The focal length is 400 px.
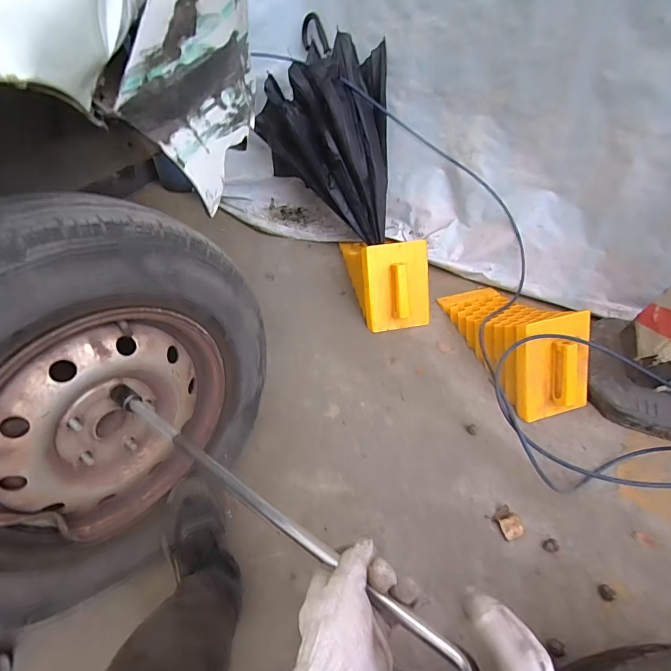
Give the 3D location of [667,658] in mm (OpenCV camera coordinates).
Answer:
(449, 437, 545)

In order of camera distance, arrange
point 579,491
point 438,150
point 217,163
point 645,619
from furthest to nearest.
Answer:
point 438,150 > point 579,491 > point 645,619 > point 217,163

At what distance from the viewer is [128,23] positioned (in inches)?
17.78

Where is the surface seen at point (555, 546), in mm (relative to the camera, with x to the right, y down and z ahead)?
(430, 412, 788)

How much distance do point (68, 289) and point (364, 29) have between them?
1.24 metres

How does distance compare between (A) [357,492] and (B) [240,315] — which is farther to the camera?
(A) [357,492]

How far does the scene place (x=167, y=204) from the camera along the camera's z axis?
165.4cm

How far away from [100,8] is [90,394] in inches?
18.14

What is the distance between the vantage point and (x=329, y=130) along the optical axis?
3.804 ft

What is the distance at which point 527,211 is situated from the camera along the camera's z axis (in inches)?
48.84

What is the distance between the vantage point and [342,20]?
123.4 centimetres

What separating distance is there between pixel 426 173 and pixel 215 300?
1.05 meters

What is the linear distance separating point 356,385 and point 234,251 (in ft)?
2.28

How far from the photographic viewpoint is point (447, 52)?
1.17m

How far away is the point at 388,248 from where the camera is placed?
111.6 cm

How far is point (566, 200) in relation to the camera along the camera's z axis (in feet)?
3.88

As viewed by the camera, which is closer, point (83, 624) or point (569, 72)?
point (83, 624)

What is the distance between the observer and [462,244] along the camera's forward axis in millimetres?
1385

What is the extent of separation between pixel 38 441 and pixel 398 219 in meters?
1.27

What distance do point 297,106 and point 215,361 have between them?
2.919ft

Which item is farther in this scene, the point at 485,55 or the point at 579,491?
the point at 485,55

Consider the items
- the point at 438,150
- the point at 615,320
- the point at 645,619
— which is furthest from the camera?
the point at 438,150

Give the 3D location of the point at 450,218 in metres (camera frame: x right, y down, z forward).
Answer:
(0.402, -0.410, 1.411)
